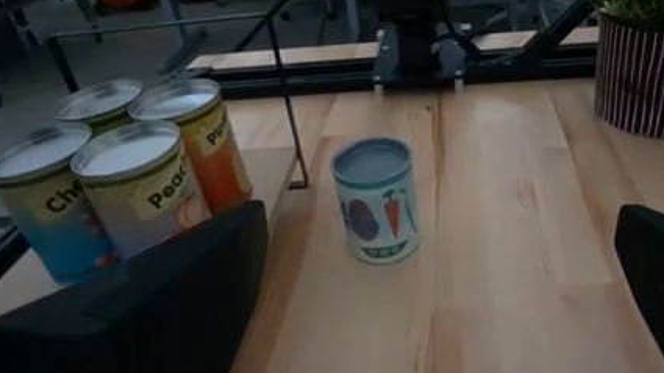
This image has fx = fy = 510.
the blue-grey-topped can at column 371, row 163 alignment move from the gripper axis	41 millimetres left; 98 millimetres down
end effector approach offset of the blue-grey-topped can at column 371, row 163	280 millimetres
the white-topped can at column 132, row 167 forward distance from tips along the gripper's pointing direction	186 millimetres
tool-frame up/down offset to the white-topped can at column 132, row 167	63 millimetres down
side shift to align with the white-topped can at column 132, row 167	179 millimetres left
